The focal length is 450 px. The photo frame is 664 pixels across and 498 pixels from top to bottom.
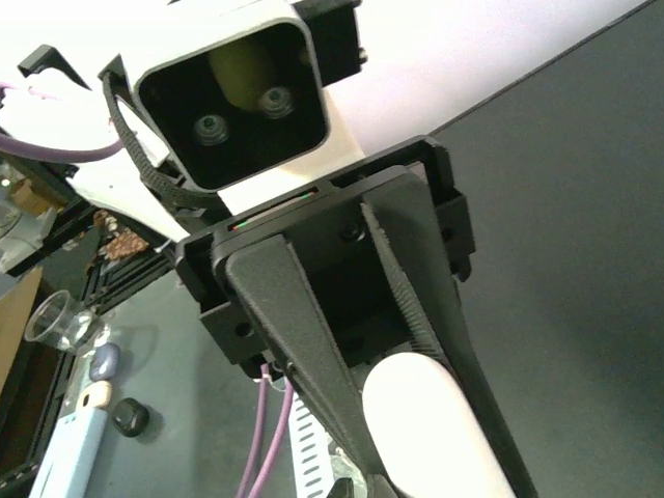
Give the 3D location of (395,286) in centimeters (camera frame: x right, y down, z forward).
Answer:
(1.8, 1.1, 12.6)

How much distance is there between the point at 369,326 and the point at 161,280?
695 millimetres

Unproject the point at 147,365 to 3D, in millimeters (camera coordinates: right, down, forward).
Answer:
(-264, 168, 653)

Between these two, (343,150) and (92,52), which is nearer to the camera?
(343,150)

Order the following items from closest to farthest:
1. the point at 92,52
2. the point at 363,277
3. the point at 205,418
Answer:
the point at 363,277 → the point at 205,418 → the point at 92,52

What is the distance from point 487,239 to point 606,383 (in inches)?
7.28

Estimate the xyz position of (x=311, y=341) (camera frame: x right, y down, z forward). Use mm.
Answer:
(-5, 25, 120)

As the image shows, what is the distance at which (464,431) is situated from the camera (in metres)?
0.101

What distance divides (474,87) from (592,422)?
502 mm

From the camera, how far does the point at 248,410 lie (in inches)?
19.80

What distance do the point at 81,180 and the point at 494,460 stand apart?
0.422 metres

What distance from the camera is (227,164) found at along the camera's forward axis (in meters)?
0.122

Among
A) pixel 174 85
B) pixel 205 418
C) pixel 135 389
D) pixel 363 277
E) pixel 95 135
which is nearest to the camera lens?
pixel 174 85

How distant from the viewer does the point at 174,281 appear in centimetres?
75.7

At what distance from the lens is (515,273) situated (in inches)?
16.80

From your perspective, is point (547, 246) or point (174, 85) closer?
point (174, 85)

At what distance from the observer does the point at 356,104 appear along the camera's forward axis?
0.653 m

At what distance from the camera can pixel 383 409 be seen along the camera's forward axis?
4.23 inches

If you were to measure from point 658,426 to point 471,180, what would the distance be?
1.048 ft

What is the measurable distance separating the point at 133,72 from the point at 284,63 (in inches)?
1.31

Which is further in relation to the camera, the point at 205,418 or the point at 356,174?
the point at 205,418

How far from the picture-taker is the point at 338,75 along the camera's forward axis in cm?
12.6

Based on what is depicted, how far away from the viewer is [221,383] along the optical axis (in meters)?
0.551
